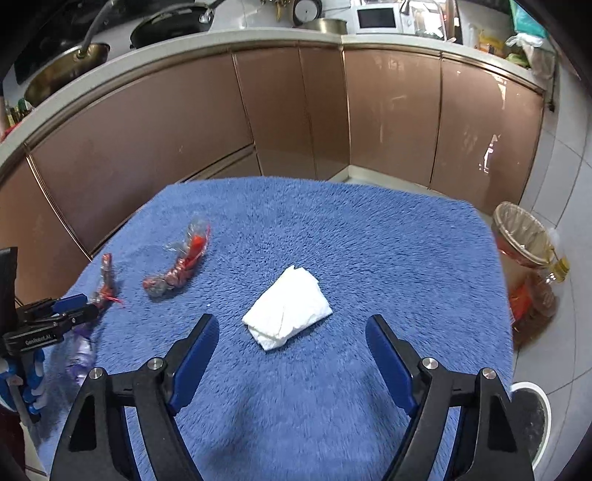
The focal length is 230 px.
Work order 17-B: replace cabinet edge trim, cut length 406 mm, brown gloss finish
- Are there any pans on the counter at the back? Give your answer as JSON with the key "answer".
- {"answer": "yes"}
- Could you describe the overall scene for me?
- This is a kitchen seen through a wide-angle lens, with glossy brown cabinets and a pale counter holding pans and other kitchen items. In the foreground, a surface covered in fluffy blue fabric holds a few small items, including some in clear wrapping. Dark gripper fingers reach in from the bottom, and another gripper is partly visible at the left edge.
- Is the distance from the camera to the blue fluffy towel-covered worktop near <333, 229> greater than the distance to the folded white paper tissue near <287, 315>?
- yes
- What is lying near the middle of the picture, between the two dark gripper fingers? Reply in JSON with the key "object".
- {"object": "folded white tissue"}
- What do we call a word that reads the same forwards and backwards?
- A word that reads the same in both directions is called a palindrome.
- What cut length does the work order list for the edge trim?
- 406 mm
